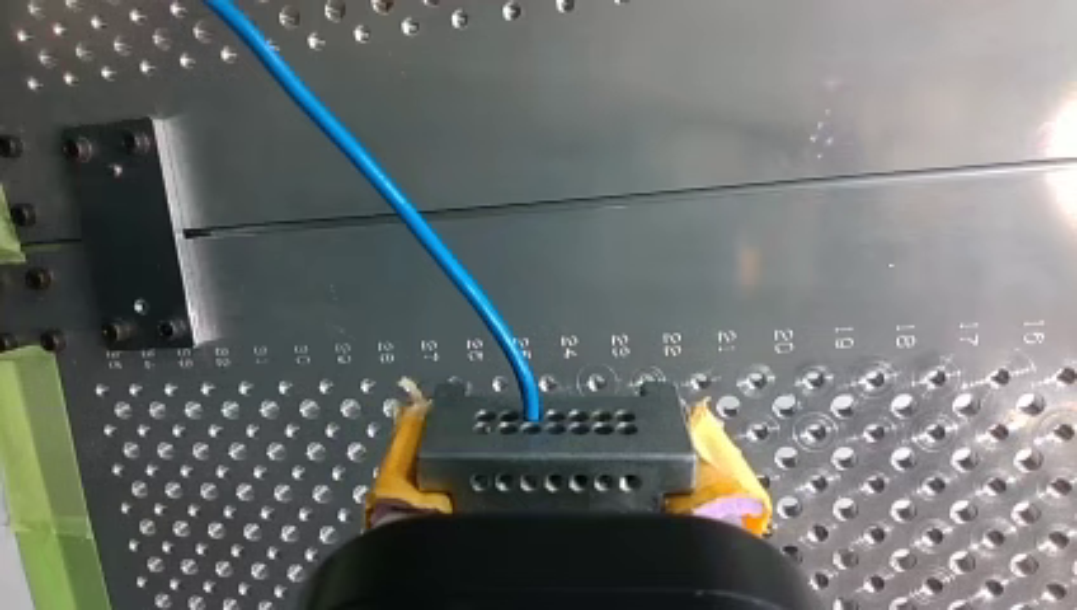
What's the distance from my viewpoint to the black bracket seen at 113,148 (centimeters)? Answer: That's 32.8 centimeters.
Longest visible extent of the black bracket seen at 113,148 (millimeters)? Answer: About 96 millimeters.
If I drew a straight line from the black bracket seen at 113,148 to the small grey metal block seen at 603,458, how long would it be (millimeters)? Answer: Roughly 307 millimeters.
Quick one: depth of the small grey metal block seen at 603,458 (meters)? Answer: I'd say 0.107 meters.
